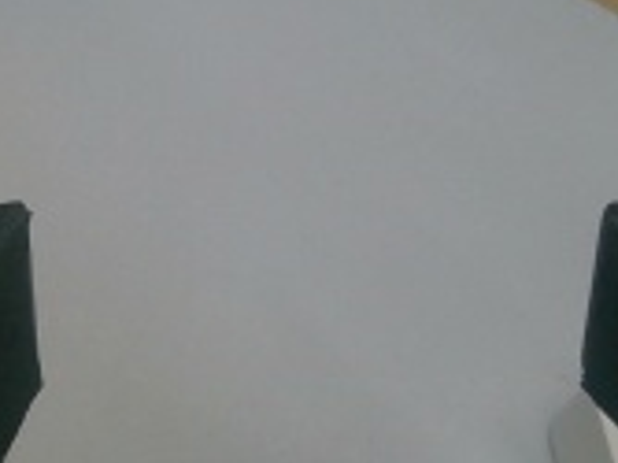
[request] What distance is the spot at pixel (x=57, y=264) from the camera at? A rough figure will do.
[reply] 11 inches
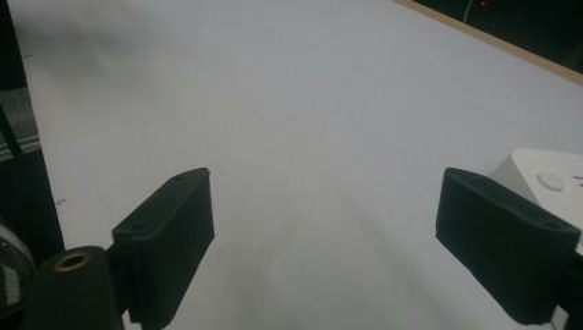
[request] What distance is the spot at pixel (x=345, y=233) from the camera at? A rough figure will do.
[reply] 7 inches
